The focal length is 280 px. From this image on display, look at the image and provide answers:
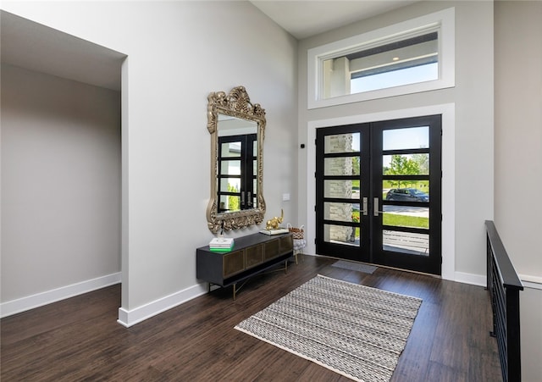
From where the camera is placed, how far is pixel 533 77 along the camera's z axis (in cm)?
369

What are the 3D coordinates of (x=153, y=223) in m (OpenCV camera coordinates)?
(-1.21, 0.33, 2.88)

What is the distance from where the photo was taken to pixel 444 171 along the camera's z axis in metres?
3.97

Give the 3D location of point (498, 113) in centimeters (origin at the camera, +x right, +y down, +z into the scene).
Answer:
(316, -108, 389)

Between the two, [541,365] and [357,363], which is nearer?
[357,363]

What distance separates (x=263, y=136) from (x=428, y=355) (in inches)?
132

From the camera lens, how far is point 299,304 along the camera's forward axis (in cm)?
309

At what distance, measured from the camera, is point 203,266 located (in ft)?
10.7

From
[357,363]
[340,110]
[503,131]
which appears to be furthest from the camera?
[340,110]

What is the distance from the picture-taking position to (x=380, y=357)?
2172mm

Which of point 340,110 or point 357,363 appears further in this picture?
point 340,110

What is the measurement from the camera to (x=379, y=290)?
3496 mm

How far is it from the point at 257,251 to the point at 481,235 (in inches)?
119

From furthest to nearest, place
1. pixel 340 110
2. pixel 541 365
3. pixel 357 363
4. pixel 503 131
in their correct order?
pixel 340 110
pixel 503 131
pixel 541 365
pixel 357 363

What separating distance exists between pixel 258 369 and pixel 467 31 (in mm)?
4815

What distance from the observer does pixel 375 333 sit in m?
2.51

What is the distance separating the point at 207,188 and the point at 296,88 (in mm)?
2960

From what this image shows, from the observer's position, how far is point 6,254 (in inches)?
111

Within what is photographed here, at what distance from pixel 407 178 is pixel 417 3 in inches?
104

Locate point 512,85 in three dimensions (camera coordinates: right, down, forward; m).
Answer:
(3.30, -1.44, 3.81)

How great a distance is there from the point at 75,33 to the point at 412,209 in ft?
14.7

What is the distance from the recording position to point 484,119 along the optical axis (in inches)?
147

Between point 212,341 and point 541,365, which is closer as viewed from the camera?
point 212,341
